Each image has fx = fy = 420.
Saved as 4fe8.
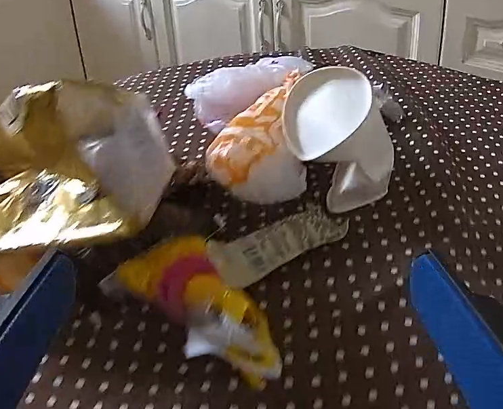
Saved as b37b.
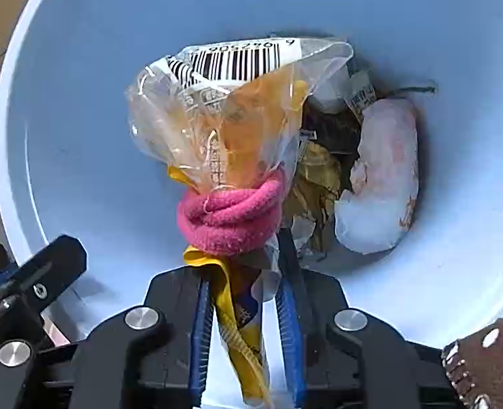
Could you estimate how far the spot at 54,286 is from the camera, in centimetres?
13.1 cm
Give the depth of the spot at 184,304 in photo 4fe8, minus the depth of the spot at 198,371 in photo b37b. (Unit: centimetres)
11.0 cm
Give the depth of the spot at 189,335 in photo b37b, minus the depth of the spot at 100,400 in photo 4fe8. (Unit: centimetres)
-8.5 cm
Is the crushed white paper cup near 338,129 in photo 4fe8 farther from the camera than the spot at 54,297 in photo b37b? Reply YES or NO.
YES
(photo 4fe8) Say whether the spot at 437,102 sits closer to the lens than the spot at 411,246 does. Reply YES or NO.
NO
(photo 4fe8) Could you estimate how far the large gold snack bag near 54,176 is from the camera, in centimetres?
19.7 cm
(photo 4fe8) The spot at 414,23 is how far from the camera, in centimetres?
77.3 cm
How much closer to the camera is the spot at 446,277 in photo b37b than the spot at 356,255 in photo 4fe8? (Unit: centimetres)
4.9 cm
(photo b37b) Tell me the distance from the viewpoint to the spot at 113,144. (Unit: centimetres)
22.3 cm
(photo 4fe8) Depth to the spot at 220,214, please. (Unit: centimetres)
26.3 cm
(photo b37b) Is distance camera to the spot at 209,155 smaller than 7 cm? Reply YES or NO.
NO
